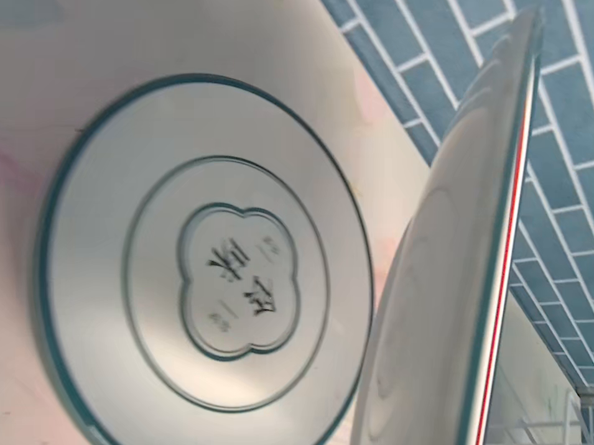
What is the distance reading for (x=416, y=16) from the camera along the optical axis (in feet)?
1.259

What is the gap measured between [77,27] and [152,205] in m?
0.094

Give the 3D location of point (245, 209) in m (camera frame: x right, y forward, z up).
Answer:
(-0.028, 0.250, 0.006)

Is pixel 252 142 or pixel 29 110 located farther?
pixel 252 142

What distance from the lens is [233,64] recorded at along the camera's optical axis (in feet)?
0.973

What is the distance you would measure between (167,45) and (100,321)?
15.6 cm

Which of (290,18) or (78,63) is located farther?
(290,18)

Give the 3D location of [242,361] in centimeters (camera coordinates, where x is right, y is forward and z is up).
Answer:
(-2.7, 22.9, -7.1)

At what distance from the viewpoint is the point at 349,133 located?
1.218 ft

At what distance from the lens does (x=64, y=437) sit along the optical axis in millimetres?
190

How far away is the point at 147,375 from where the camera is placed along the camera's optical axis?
0.626ft

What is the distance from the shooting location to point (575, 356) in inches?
28.97

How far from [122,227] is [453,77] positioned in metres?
0.349

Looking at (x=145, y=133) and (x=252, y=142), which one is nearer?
(x=145, y=133)

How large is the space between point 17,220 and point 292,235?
0.136 meters

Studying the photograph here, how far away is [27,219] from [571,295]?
27.18 inches

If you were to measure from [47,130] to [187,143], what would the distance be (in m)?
0.059

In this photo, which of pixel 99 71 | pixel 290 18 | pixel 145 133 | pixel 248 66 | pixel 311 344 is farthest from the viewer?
pixel 290 18

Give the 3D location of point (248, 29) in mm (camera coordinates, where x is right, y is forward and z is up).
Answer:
(-31, 311, 126)

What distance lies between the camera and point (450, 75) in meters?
0.414

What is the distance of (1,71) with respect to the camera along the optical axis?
0.205 metres

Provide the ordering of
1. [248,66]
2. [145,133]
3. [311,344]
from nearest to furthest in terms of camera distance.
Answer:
[145,133] → [311,344] → [248,66]

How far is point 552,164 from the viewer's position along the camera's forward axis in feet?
1.446
